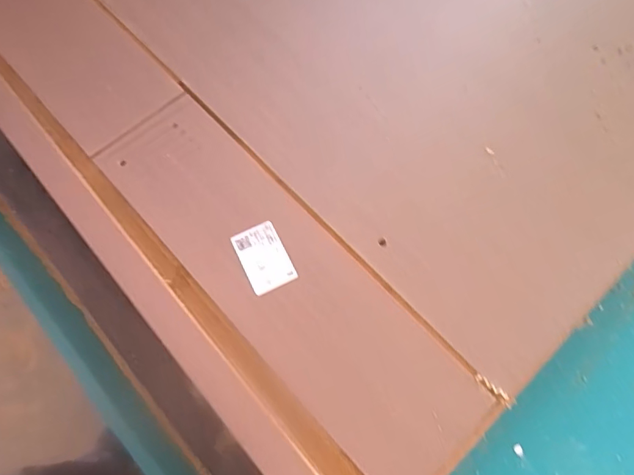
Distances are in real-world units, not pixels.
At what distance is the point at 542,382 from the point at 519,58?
13.99 inches

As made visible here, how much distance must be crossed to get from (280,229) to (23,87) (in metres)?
0.33

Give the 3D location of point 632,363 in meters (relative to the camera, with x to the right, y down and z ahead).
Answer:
(0.312, 0.125, 0.455)

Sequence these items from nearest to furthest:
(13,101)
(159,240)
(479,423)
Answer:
(479,423) → (159,240) → (13,101)

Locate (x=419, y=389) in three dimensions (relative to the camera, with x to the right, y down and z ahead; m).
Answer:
(0.085, 0.126, 0.381)

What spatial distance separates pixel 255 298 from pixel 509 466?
0.27m

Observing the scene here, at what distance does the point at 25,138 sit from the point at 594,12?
0.64 metres

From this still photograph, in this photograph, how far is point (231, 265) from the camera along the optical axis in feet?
1.43

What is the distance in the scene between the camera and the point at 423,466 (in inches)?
14.09

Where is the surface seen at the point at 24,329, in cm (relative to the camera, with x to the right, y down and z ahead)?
(-88.3, 27.9, 138.9)

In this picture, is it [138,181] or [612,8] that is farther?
[612,8]

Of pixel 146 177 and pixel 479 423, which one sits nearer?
pixel 479 423

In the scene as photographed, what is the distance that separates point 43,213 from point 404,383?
39.6 cm

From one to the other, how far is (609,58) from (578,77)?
4.6 cm

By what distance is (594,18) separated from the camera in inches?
21.00

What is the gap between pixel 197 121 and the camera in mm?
493

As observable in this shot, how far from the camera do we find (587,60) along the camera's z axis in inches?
20.72

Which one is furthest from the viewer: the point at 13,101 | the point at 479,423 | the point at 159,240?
the point at 13,101

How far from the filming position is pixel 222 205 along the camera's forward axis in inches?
18.16

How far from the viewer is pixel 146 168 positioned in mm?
472

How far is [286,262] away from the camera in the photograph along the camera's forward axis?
0.42 meters

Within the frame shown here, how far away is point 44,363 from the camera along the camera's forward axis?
4.424 feet
